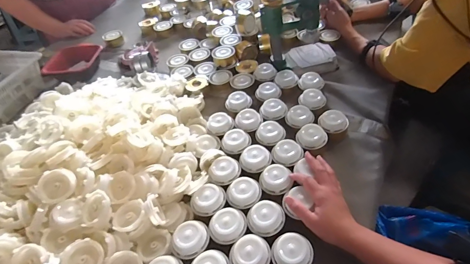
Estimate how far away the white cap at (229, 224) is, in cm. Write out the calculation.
Edge pixels: (208, 226), (247, 226)
Actual size ≈ 6.7 cm
Apparent size = 247 - 208 = 39 px
Focal length ≈ 310 px
Distance from the camera = focal length × actual size / apparent size = 310 × 6.7 / 39 = 53.3 cm
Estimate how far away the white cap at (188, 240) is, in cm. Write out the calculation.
Edge pixels: (191, 220), (191, 259)
Actual size ≈ 6.7 cm
Apparent size = 259 - 220 = 39 px
Distance from the camera = focal length × actual size / apparent size = 310 × 6.7 / 39 = 53.3 cm
